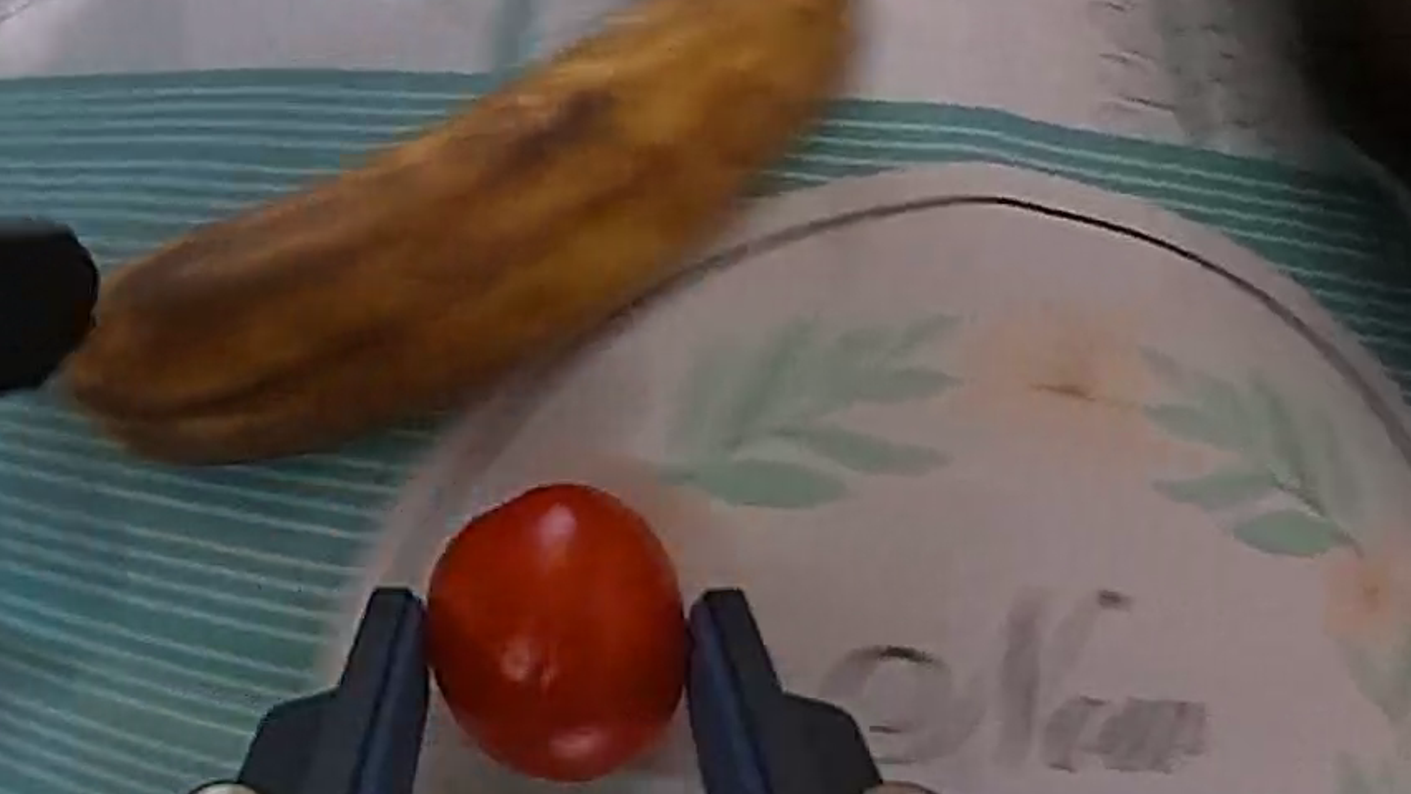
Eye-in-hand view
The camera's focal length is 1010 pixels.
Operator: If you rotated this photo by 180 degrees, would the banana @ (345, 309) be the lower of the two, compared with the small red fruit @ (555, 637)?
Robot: yes
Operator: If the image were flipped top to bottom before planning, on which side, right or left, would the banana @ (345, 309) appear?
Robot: left
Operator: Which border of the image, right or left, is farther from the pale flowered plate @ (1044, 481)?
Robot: left
